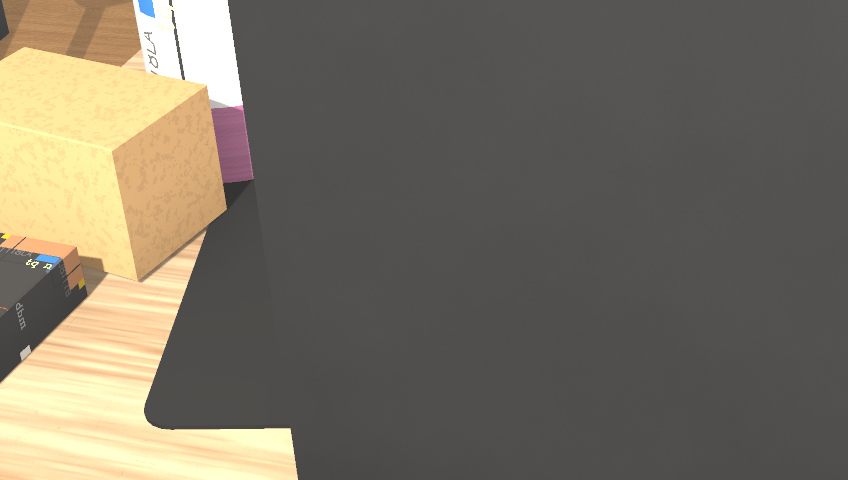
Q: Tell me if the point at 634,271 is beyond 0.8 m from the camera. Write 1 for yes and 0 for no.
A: 0
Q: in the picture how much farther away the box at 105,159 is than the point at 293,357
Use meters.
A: by 0.13 m
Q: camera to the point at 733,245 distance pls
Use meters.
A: 0.40 m or so.
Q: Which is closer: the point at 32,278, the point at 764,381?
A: Going with the point at 764,381.
